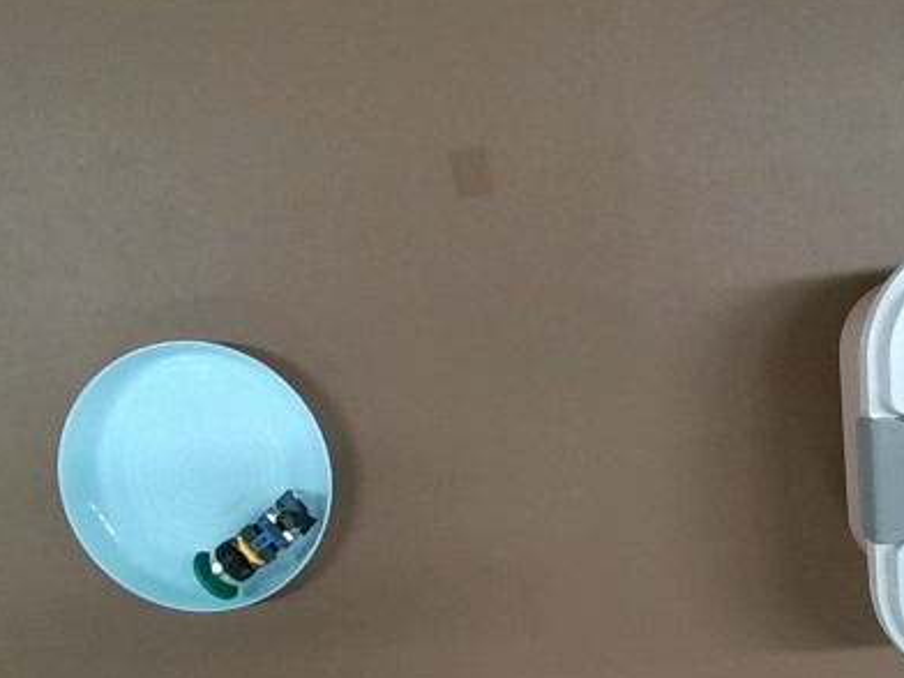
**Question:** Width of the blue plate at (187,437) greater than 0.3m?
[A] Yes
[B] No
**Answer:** [B] No

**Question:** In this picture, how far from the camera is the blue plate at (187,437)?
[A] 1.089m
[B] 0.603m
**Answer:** [B] 0.603m

